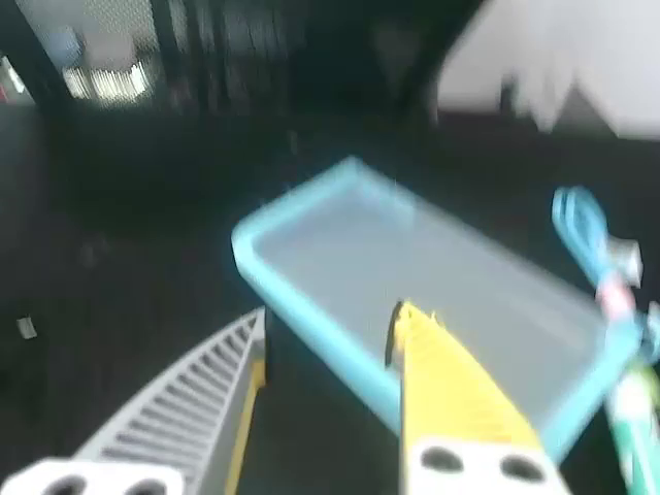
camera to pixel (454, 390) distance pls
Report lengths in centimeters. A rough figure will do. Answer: About 9 centimeters.
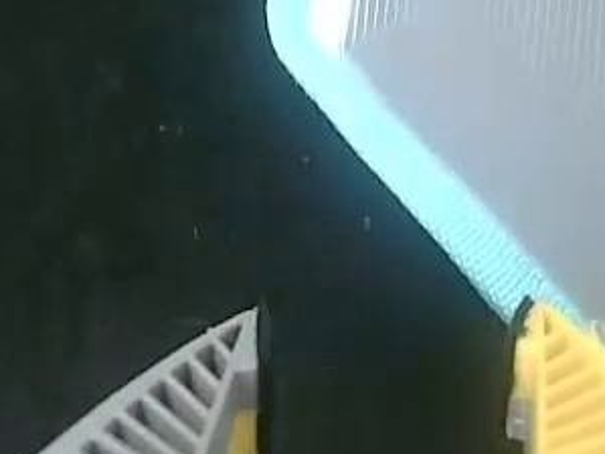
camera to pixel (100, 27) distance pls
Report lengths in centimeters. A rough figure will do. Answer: About 21 centimeters.
